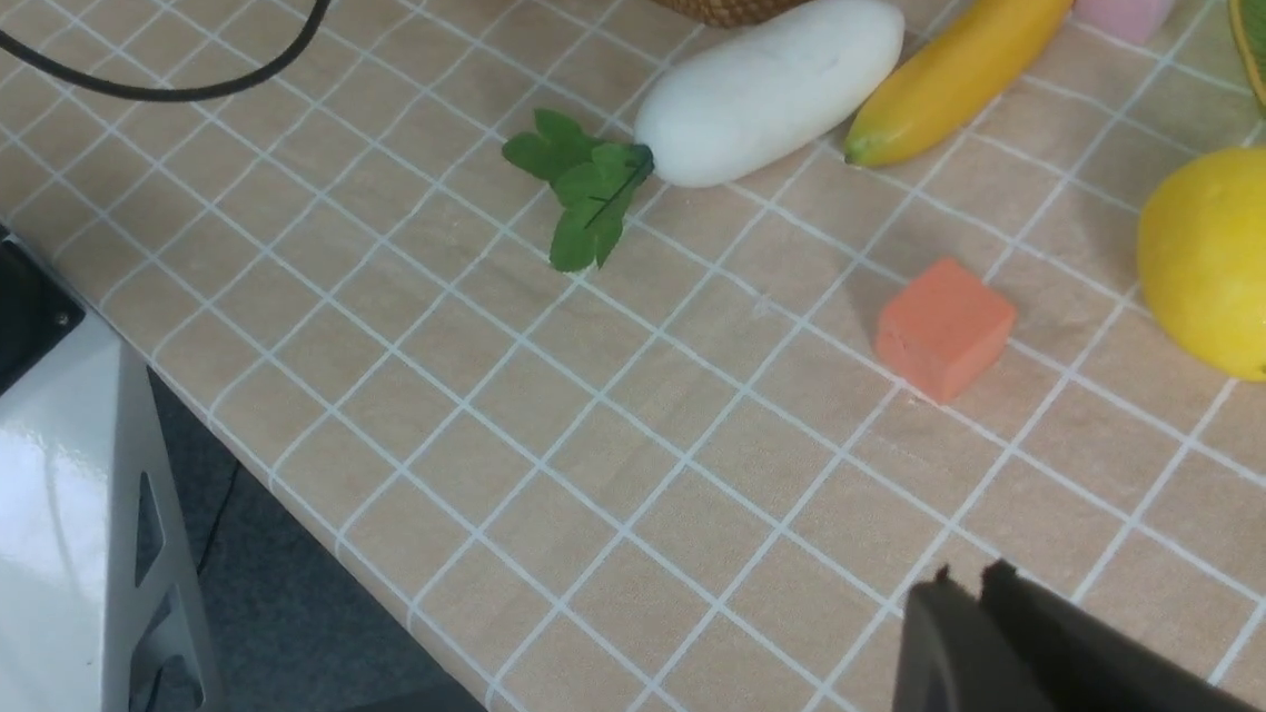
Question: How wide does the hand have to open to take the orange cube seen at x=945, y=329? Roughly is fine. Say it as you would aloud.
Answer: Forty-six millimetres.

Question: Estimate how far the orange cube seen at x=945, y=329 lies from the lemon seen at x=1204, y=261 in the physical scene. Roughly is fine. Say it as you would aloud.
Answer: Eighty-seven millimetres.

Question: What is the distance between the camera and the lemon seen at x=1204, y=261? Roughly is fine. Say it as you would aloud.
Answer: Three hundred fifty-three millimetres.

